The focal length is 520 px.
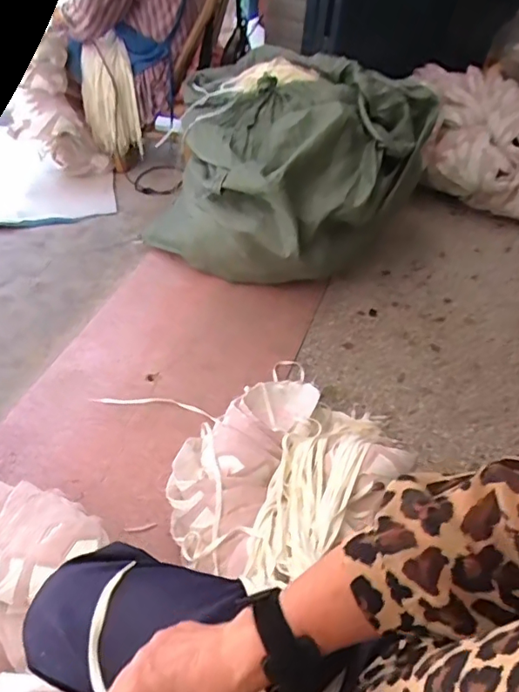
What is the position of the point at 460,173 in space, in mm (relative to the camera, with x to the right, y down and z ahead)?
(657, -566, 1706)

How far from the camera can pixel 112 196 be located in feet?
5.60

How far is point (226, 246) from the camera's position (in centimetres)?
128.1

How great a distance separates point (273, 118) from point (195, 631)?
117.2 centimetres

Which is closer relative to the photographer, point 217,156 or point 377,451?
point 377,451

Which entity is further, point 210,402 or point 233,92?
point 233,92

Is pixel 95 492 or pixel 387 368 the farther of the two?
pixel 387 368

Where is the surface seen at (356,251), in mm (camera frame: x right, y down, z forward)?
(255, -249, 1371)

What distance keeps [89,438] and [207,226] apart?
1.838 ft

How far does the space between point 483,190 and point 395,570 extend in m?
1.61

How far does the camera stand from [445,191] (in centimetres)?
180.1

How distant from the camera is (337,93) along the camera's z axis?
49.42 inches

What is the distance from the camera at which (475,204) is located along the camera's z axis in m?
1.81

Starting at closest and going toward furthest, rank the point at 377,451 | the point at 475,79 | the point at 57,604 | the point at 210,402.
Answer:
the point at 57,604 → the point at 377,451 → the point at 210,402 → the point at 475,79

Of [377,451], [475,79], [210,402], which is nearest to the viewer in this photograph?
[377,451]

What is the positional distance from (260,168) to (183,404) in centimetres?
55.1

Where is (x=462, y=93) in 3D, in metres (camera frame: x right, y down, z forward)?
(0.699, -0.866, 1.791)

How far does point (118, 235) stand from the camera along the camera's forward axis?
5.277ft

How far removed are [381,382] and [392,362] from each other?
0.253ft

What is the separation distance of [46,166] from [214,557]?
1450 mm

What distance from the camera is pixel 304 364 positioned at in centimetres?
123.7

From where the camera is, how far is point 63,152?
1.70 meters

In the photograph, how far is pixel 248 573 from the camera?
734mm
